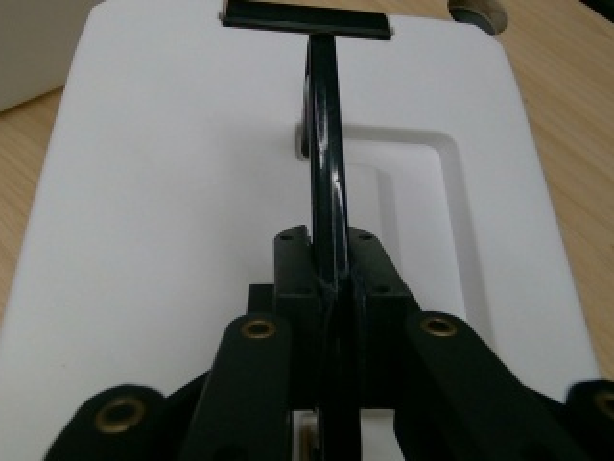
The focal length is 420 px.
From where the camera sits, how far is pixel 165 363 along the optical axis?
128 mm

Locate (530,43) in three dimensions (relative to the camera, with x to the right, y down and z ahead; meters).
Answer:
(0.172, -0.144, 0.328)

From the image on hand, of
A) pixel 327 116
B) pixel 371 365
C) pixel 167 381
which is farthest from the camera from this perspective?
pixel 167 381

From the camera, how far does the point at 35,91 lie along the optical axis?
229mm

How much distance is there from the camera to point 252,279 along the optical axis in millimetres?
159

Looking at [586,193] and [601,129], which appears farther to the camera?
[601,129]

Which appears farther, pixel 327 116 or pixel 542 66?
pixel 542 66

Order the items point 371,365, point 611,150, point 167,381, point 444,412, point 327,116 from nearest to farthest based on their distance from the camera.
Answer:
1. point 444,412
2. point 371,365
3. point 327,116
4. point 167,381
5. point 611,150

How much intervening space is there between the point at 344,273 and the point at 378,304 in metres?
0.015

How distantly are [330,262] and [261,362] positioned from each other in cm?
3.3

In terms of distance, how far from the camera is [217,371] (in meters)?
0.060

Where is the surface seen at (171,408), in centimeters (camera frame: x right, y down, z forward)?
(-2.0, 2.6, 5.9)

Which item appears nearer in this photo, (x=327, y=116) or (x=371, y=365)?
(x=371, y=365)

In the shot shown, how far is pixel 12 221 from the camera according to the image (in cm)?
20.9

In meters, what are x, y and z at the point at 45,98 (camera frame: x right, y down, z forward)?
(-0.156, -0.078, 0.239)

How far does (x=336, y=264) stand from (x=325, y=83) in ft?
0.165

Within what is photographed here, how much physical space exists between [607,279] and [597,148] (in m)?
0.098

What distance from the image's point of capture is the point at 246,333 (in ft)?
0.230

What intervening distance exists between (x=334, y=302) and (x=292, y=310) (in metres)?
0.013

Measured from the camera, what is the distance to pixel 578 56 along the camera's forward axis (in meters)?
0.330

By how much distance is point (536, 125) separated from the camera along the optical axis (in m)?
0.295

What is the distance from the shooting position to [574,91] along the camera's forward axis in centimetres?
31.4

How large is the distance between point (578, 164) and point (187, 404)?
12.15 inches
